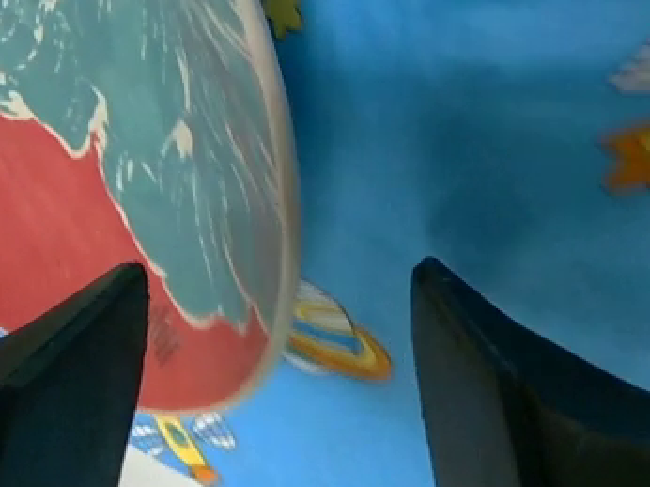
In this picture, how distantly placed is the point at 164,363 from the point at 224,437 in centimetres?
5.9

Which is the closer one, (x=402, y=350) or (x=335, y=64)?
(x=335, y=64)

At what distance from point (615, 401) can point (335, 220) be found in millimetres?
94

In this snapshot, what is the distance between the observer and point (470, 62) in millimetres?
125

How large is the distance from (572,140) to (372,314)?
2.81 inches

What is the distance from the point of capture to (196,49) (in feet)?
0.473

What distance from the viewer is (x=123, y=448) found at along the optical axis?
12.9 centimetres

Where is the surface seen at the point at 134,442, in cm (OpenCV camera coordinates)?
(-8.0, 8.3, 31.8)

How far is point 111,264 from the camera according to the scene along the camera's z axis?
22.2cm

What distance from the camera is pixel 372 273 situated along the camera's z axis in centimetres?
17.0

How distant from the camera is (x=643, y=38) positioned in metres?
0.107

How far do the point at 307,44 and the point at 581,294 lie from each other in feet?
0.230

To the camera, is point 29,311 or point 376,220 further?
point 29,311

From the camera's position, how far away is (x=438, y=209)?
0.148m

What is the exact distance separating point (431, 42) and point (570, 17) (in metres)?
0.025

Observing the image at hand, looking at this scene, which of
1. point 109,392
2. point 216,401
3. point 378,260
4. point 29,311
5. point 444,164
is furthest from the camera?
point 29,311

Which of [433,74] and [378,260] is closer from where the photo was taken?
[433,74]

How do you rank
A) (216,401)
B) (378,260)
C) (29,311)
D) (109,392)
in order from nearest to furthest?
(109,392)
(378,260)
(216,401)
(29,311)

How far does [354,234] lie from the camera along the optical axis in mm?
167

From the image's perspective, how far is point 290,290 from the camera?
0.150 m

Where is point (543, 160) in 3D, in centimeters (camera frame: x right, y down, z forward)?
(3.8, -1.4, 12.8)

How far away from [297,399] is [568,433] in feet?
0.521

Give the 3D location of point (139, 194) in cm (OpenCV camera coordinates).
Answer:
(-4.8, -1.3, 19.3)
